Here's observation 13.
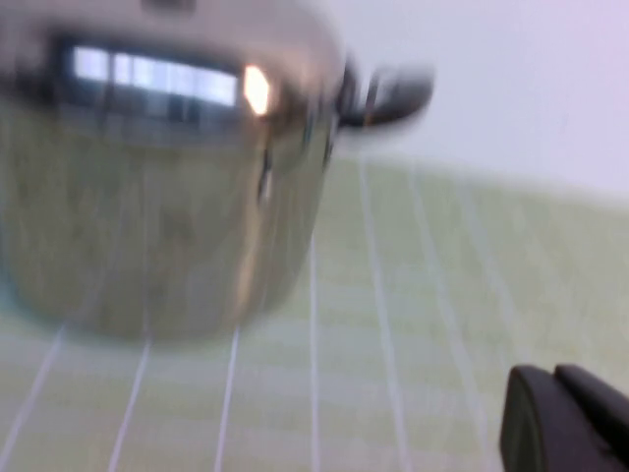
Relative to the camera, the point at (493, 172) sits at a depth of 60.6 cm.
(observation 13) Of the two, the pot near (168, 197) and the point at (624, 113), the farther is the point at (624, 113).
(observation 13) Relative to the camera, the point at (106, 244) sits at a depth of 29.5 cm.
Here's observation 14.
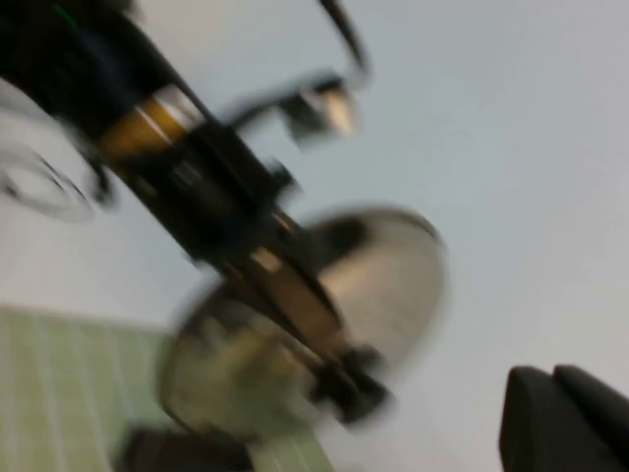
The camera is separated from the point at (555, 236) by 61.4 cm.
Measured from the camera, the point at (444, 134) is 70.7 cm away.
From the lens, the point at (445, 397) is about 67.0 cm away.
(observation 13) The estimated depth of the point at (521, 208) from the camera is 57.6 cm.
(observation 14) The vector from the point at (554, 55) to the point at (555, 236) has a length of 19.5 cm.
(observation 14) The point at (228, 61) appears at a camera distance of 81.1 cm.
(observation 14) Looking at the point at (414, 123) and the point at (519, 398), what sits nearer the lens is the point at (519, 398).
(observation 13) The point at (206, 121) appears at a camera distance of 26.3 cm.
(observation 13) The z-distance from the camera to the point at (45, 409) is 30.0 cm.
